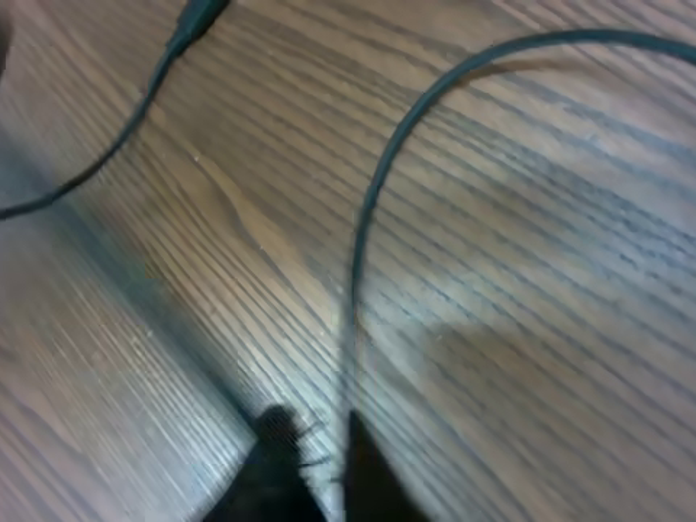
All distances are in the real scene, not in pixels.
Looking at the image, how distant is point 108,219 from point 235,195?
77 mm

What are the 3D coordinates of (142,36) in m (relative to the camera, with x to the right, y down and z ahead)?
(-0.102, -0.112, 0.228)

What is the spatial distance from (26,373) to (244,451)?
0.471 feet

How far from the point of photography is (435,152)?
18.2 centimetres

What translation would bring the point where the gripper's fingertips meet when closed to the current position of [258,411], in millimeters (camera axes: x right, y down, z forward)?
(-35, 32, 112)

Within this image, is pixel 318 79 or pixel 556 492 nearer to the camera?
pixel 556 492

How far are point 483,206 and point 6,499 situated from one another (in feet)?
1.001

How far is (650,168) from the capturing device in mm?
159

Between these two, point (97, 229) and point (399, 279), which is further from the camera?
point (97, 229)

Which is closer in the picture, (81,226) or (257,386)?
(257,386)

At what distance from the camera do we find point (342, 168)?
0.194 metres

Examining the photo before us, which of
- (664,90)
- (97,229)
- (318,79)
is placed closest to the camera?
(664,90)

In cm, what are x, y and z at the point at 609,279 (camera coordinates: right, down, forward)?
(8.9, 0.6, 16.3)

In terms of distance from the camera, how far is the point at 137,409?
229 millimetres

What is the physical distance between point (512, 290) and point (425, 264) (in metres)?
0.033

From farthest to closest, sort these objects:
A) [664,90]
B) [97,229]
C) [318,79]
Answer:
[97,229]
[318,79]
[664,90]

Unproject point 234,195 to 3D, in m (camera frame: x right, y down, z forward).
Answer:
(-0.052, -0.030, 0.211)

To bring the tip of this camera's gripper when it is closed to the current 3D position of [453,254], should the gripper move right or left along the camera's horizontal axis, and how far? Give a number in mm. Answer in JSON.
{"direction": "right", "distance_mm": 44}

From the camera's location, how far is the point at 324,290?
0.197 metres

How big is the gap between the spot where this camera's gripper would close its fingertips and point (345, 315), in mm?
100

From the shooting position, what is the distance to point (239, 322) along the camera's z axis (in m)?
0.210

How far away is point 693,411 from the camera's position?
155mm

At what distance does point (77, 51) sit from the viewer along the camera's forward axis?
24.2 cm

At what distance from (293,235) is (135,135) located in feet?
0.333

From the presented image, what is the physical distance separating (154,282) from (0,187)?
0.125m

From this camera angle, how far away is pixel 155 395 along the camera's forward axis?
22.5 centimetres

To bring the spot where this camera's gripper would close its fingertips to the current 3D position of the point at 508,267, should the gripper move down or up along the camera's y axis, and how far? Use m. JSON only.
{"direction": "up", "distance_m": 0.032}
